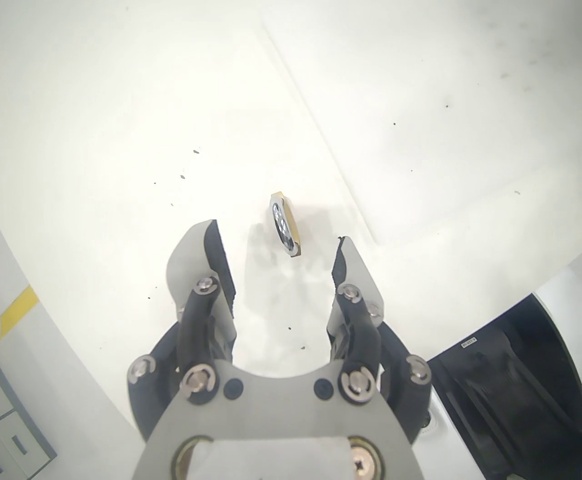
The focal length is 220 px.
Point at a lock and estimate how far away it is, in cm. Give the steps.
Location: (286, 224)
Edge pixels: (275, 193), (295, 256)
Span in pixels = sqrt((295 - 275)^2 + (256 - 193)^2) = 66 px
Actual span ≈ 4.6 cm
Distance = focal length * actual span / span in pixels = 220 * 4.6 / 66 = 15.3 cm
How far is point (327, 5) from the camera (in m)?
0.155
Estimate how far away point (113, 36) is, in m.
0.175
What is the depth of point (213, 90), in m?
0.171
